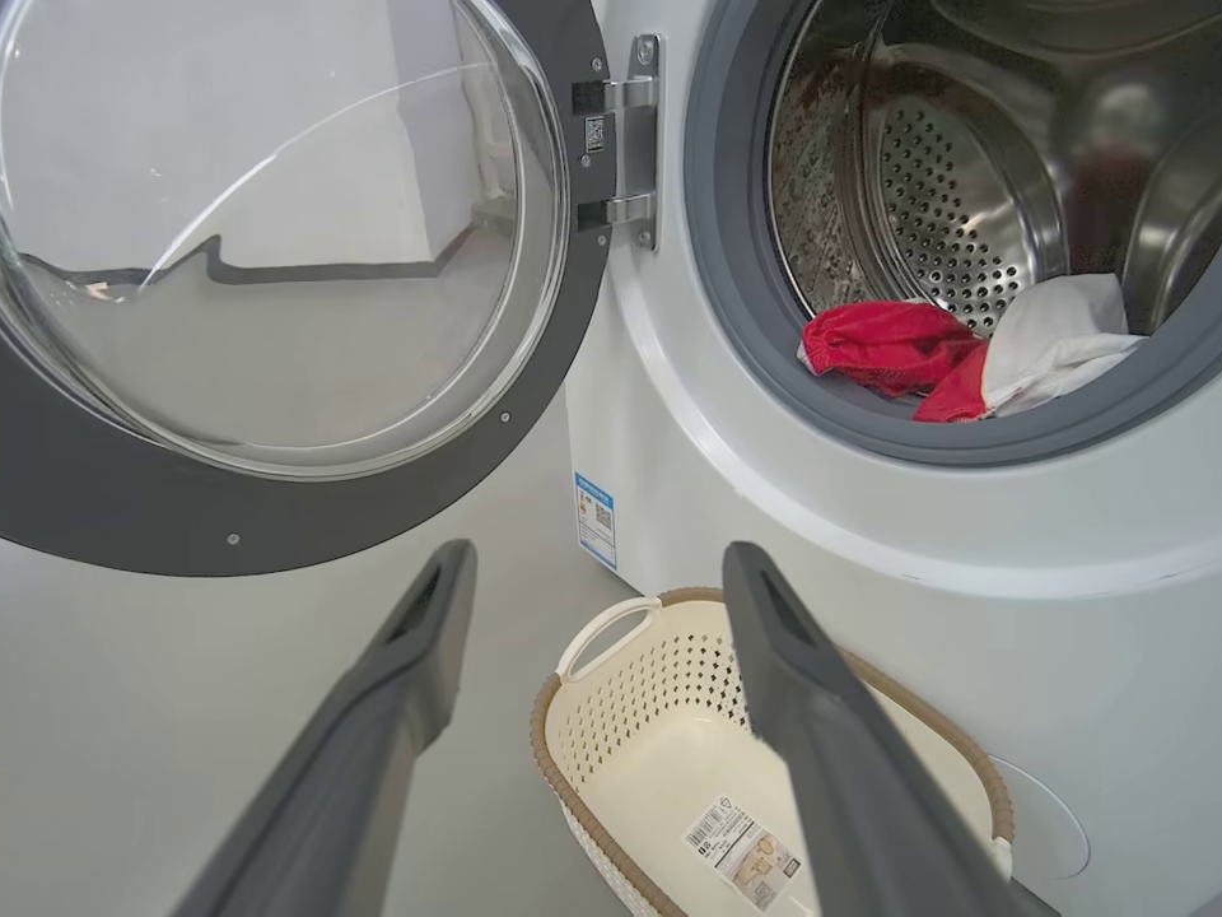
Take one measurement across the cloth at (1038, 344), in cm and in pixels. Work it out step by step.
True size ≈ 9.2 cm
Edges: (983, 369), (1123, 306)
Apparent size = sqrt((1123 - 983)^2 + (369 - 306)^2) = 154 px
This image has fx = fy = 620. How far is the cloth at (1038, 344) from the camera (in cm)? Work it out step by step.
Depth = focal length * true size / apparent size = 620 * 9.2 / 154 = 37.0 cm
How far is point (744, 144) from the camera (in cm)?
42.7
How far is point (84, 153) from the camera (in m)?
0.296
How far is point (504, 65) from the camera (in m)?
0.370
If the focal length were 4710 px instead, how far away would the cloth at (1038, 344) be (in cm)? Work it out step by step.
Depth = focal length * true size / apparent size = 4710 * 9.2 / 154 = 281.4 cm
